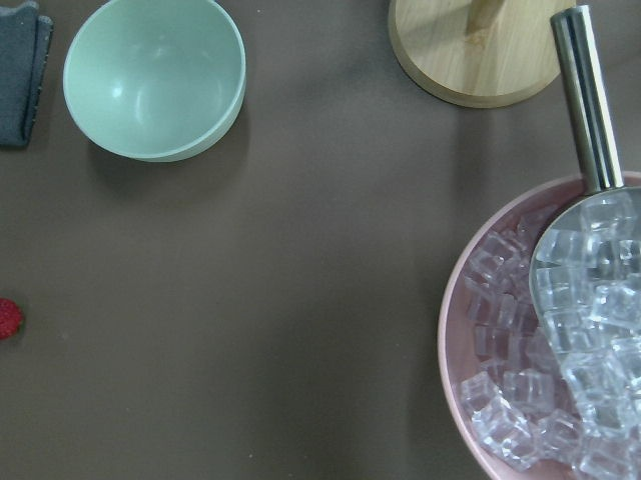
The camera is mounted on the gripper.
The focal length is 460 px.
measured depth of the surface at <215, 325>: 359 millimeters.
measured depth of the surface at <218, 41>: 355 millimeters.
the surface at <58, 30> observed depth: 408 millimeters.
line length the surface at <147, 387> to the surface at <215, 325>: 70 millimeters.
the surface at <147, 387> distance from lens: 355 millimeters.
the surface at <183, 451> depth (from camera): 346 millimeters.
